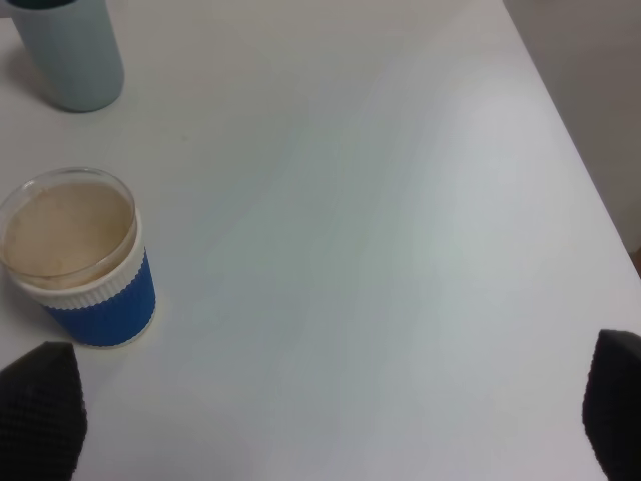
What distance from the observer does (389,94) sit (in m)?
0.549

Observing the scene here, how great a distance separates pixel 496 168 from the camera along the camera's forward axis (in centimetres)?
49.8

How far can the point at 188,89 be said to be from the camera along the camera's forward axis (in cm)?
53.1

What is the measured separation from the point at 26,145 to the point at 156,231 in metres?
0.137

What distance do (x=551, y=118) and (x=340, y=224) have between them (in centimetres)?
23.2

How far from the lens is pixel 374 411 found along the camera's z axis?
1.178ft

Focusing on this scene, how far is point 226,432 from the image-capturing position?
0.345 m

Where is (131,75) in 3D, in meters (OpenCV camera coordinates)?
(-0.167, -0.145, 0.537)

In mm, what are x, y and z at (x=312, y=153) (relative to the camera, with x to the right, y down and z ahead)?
(-8, -71, 493)

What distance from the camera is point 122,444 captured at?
33.7 centimetres

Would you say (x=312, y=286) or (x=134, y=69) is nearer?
(x=312, y=286)

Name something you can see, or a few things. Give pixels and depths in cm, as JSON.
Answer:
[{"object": "teal cup", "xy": [68, 55], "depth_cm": 45.5}]

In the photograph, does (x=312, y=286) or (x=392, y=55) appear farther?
(x=392, y=55)

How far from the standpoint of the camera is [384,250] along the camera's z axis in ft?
1.431

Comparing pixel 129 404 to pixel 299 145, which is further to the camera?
pixel 299 145

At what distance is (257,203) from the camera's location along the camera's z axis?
1.490ft

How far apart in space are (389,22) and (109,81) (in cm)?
28.5

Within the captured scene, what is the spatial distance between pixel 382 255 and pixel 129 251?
182 mm
